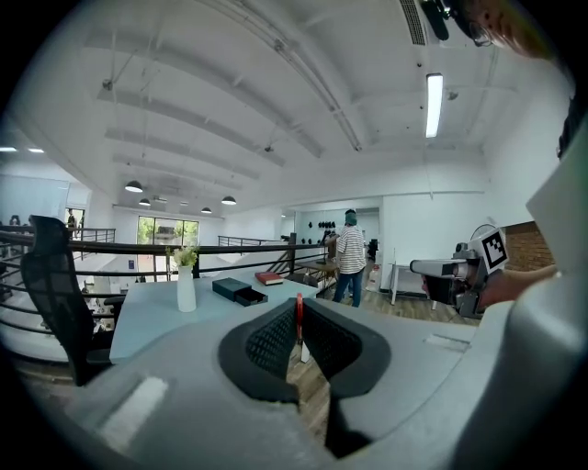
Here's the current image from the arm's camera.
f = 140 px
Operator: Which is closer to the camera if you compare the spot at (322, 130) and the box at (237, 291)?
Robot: box at (237, 291)
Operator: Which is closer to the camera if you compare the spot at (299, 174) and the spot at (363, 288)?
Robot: spot at (363, 288)
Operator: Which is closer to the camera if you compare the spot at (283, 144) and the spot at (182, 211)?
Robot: spot at (283, 144)
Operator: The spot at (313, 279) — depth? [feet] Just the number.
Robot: 5.4
